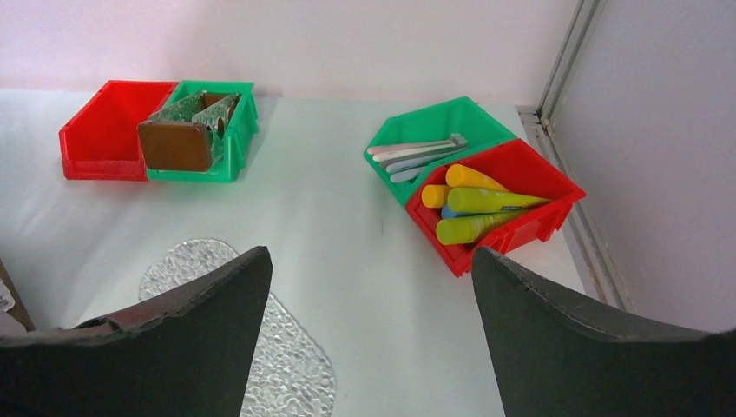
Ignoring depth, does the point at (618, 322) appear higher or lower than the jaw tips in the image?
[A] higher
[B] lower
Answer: B
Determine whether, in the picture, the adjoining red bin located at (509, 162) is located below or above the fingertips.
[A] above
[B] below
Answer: A
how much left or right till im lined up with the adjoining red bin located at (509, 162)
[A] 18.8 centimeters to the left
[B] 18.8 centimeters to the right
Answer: B
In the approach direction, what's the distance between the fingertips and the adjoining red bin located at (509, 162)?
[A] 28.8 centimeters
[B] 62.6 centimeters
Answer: A
